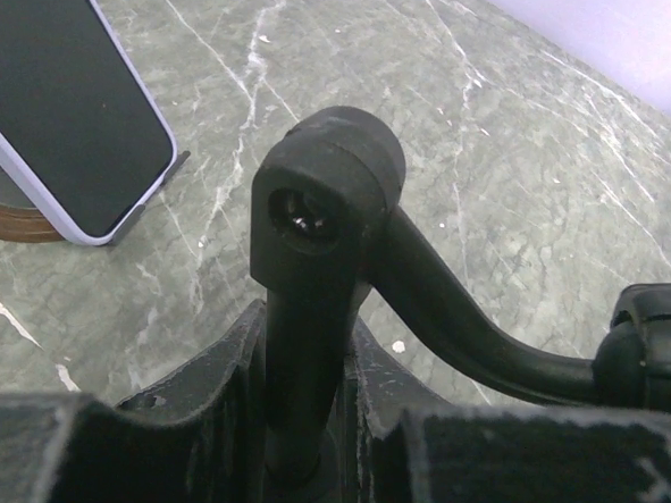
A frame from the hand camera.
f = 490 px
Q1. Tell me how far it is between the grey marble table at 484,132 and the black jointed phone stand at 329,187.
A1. 34.8 centimetres

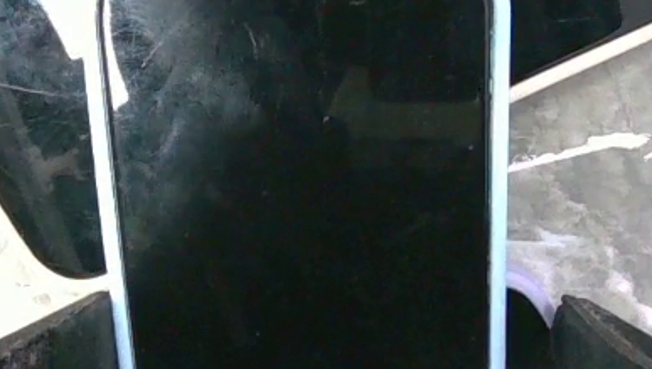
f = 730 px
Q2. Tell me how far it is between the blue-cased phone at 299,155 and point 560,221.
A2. 6.1 centimetres

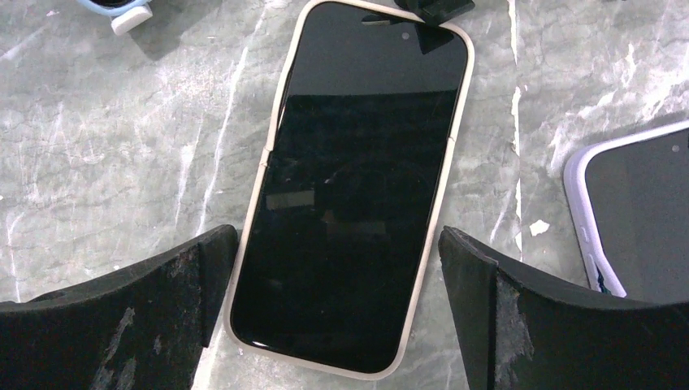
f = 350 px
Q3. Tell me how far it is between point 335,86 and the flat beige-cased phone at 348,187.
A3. 4.3 centimetres

